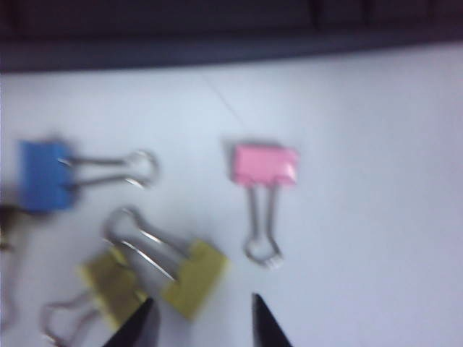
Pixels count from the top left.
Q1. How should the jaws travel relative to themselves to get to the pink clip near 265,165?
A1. Right by 2.0 cm, up by 1.7 cm, forward by 5.6 cm

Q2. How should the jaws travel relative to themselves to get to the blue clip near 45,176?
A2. Left by 6.1 cm, up by 2.0 cm, forward by 4.0 cm

